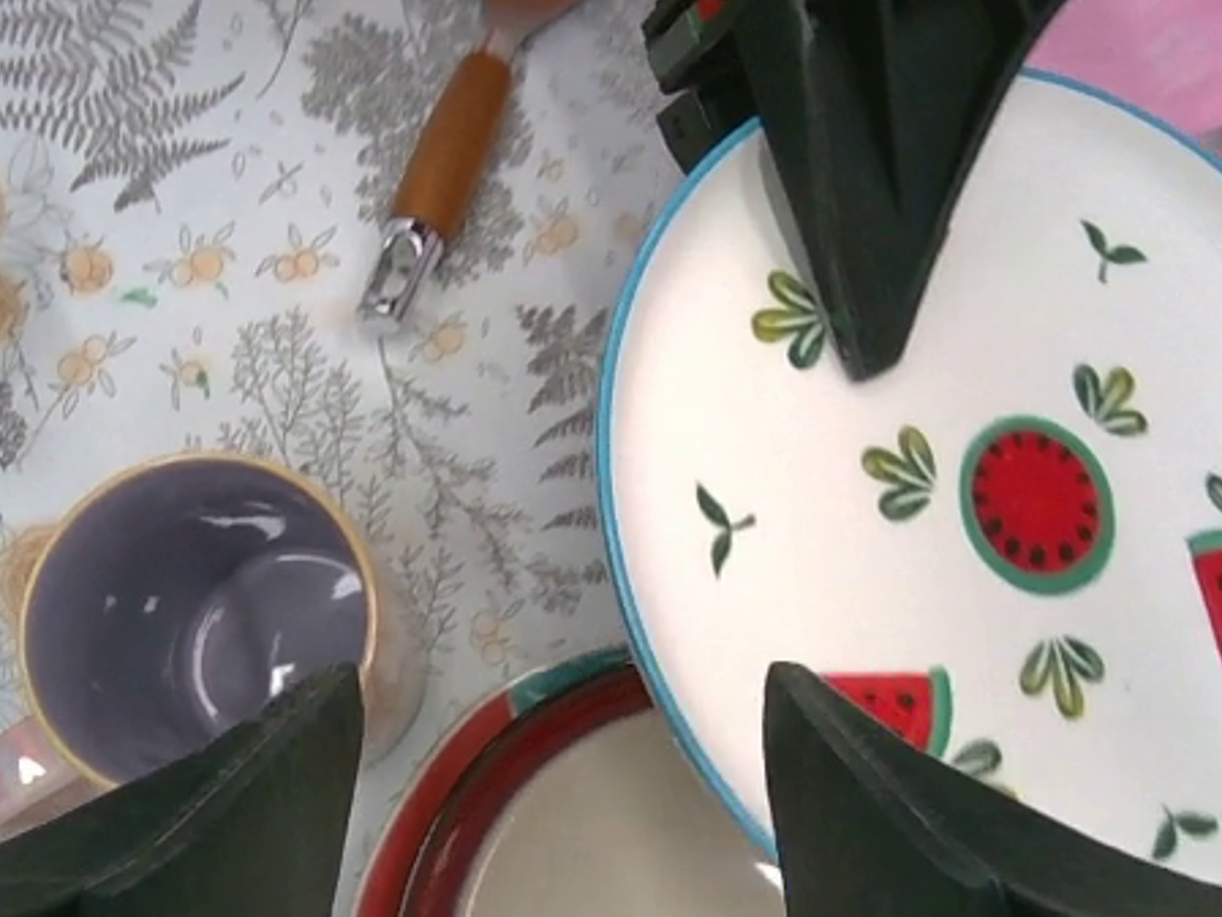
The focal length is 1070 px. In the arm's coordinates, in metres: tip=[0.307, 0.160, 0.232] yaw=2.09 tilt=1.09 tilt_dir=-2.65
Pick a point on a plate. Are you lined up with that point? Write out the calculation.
Plate: pixel (1103, 548)
Where the gripper would land if lowered vertically: (544, 744)
Error right in the picture: about 0.125 m
Error up in the picture: about 0.039 m
Picture right, in the arm's axes = (cos(yaw), sin(yaw)) = (cos(2.09), sin(2.09)) = (-0.496, 0.868)
Picture up, in the arm's axes = (-sin(yaw), cos(yaw)) = (-0.868, -0.496)
Move = error right * picture right + error up * picture up = 0.125 * (-0.496, 0.868) + 0.039 * (-0.868, -0.496) = (-0.096, 0.089) m
Goal = tip + move = (0.307, 0.160) + (-0.096, 0.089) = (0.211, 0.249) m
Length of the move = sqrt((-0.096)^2 + 0.089^2) = 0.131 m
Lined up (within 0.02 m)? 0.131 >= 0.02, so no
